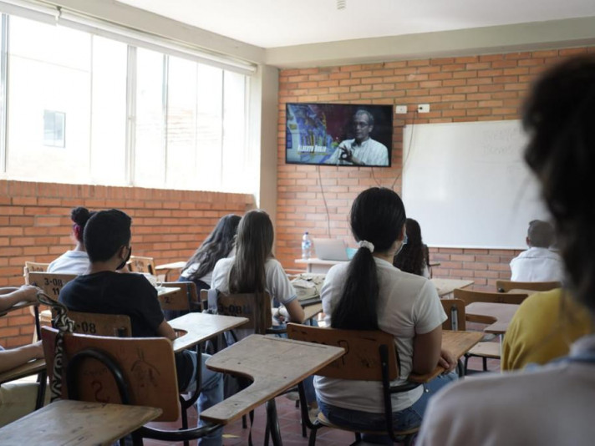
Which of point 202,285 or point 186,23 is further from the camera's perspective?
point 186,23

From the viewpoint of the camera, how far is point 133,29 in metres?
6.11

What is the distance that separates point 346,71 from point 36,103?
3.54 meters

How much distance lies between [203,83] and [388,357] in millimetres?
5647

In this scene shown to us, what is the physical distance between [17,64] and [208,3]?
1815 millimetres

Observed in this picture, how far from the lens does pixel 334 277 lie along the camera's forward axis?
2.28m

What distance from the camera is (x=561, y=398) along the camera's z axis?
0.55 m

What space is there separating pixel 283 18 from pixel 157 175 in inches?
83.2

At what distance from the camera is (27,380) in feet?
13.6

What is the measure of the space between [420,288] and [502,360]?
61 cm

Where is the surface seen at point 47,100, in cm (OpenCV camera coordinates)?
(-222, -109, 546)

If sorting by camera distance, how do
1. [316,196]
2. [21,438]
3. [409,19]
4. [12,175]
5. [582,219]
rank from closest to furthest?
[582,219] → [21,438] → [12,175] → [409,19] → [316,196]

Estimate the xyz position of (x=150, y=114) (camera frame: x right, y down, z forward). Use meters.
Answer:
(-1.55, -1.14, 6.47)

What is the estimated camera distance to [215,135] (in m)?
7.25

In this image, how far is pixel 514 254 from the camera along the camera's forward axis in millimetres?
6505

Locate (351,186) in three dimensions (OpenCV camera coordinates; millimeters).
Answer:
(645, -435, 7287)

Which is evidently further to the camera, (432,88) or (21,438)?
(432,88)

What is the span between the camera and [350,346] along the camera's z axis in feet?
6.78

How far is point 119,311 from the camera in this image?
2238 millimetres

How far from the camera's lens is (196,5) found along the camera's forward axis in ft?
19.4

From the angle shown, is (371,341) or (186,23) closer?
(371,341)

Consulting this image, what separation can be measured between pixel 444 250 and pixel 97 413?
5.66 m

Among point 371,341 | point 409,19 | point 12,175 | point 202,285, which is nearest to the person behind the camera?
point 371,341
